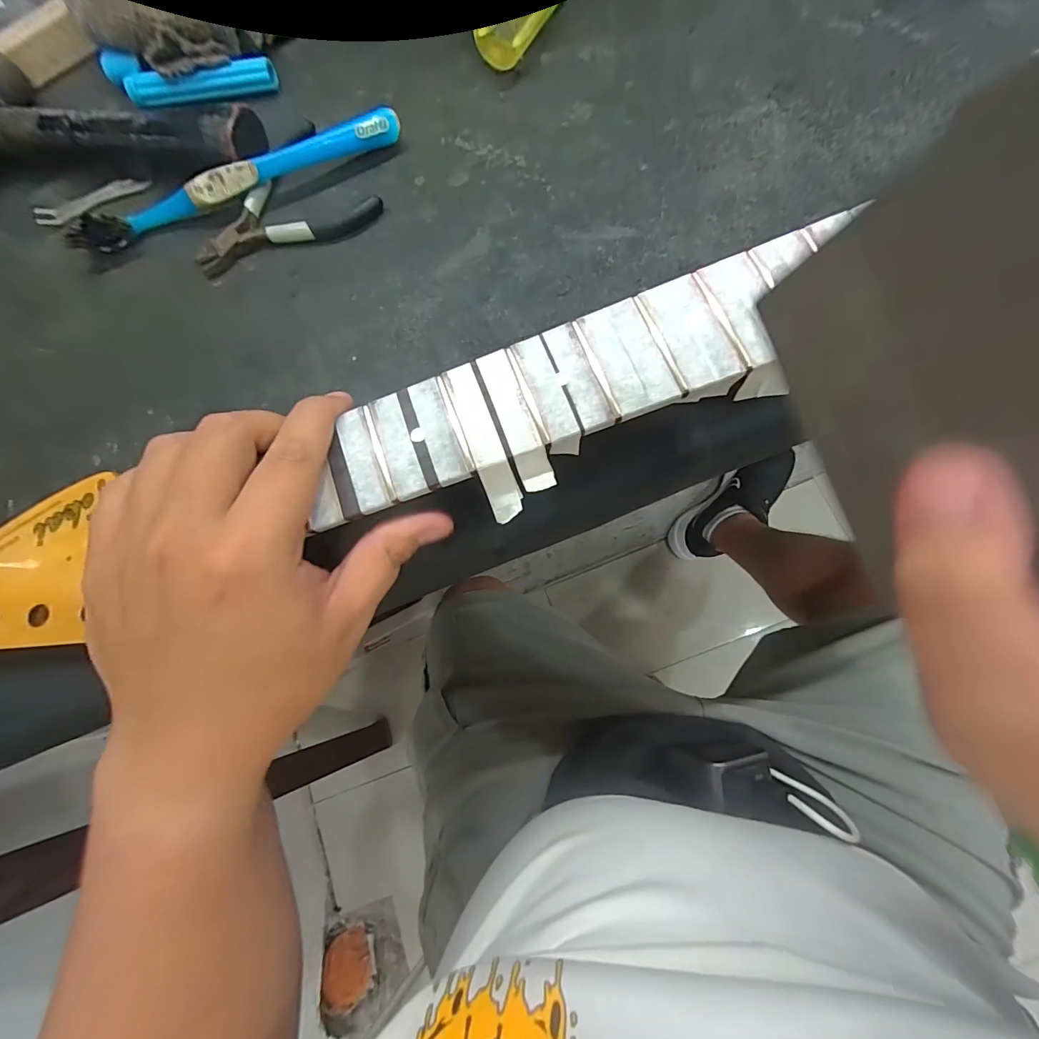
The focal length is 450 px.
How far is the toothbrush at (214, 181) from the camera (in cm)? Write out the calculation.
Edge pixels: (73, 243), (400, 123)
Physical size parallel to the image plane ≈ 18.8 cm
Apparent size = √((400 - 73)² + (243 - 123)²) = 348 px
Distance from the camera = focal length × physical size / apparent size = 450 × 18.8 / 348 = 24.3 cm
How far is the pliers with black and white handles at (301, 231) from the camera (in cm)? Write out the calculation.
Edge pixels: (196, 259), (383, 202)
Physical size parallel to the image plane ≈ 10.5 cm
Apparent size = √((383 - 196)² + (259 - 202)²) = 195 px
Distance from the camera = focal length × physical size / apparent size = 450 × 10.5 / 195 = 24.2 cm
